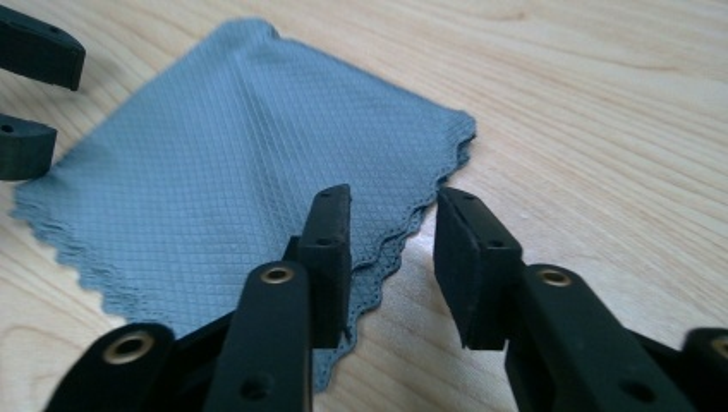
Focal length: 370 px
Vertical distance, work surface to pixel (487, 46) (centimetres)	0.0
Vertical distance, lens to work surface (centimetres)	11.2
